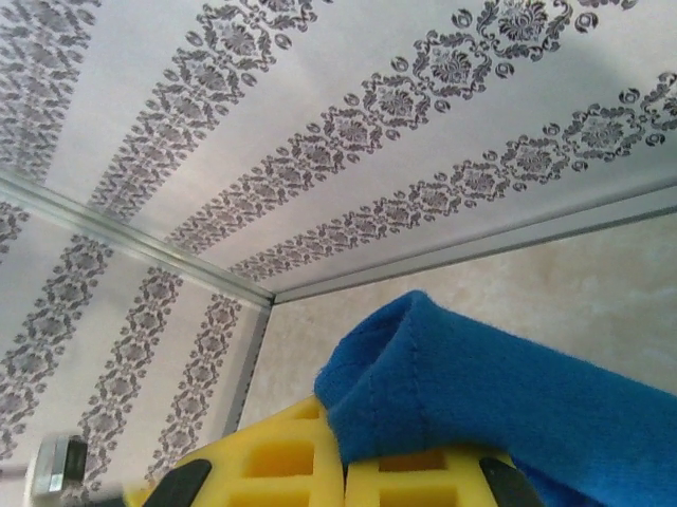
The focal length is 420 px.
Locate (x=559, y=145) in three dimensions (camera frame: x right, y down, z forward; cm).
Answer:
(19.9, -10.2, 37.2)

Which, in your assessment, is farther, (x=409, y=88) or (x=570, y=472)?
(x=409, y=88)

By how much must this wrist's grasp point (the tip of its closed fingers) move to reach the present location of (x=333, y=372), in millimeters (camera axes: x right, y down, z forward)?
(-2, -13, -10)

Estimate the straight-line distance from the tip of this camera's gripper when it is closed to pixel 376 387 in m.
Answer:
0.03

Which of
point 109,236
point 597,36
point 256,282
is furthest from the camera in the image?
point 256,282

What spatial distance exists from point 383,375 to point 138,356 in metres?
0.77

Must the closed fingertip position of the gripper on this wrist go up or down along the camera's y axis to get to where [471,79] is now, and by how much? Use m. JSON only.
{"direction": "up", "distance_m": 0.180}

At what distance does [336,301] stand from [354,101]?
0.36 metres

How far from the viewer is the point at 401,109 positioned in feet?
1.24

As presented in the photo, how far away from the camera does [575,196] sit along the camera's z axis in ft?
1.38

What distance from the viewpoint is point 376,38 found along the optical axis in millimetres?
321

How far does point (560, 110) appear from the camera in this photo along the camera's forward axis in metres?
0.34

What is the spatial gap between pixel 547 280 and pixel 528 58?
0.21 meters

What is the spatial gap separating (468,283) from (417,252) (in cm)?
11.7

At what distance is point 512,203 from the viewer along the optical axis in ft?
1.50

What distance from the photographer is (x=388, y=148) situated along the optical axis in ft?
1.41

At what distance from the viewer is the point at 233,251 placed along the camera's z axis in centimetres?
75.4

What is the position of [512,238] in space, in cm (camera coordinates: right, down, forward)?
(19.6, -2.2, 46.7)

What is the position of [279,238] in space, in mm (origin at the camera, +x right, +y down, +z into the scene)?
(-94, -32, 664)

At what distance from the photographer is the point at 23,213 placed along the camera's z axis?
0.67 meters

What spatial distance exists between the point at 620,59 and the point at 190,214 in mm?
572

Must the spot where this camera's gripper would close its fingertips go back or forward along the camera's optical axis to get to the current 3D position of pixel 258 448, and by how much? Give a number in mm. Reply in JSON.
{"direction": "back", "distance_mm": 24}

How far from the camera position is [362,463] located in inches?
2.48

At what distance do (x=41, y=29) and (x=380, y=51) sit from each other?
1.048ft

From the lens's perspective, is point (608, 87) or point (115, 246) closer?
point (608, 87)

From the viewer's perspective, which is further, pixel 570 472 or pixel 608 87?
pixel 608 87

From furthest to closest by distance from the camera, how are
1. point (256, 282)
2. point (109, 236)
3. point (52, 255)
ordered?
point (256, 282)
point (109, 236)
point (52, 255)
